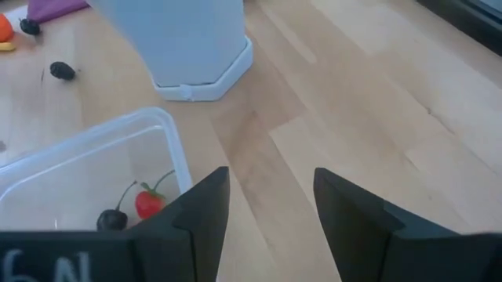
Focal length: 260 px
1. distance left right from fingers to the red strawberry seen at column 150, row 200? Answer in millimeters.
96 mm to the left
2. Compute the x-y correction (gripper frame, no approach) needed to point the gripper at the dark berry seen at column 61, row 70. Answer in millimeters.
257 mm to the left, 24 mm up
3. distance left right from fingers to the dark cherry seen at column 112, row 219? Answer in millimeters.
126 mm to the left
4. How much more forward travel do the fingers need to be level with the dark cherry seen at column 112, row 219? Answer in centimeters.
8.1 cm
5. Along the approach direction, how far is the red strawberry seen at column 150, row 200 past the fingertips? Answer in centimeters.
9.3 cm
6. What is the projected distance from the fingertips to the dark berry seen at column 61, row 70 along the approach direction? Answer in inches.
9.7 in
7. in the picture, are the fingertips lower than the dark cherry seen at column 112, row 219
no
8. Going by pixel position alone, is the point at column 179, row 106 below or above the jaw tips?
above
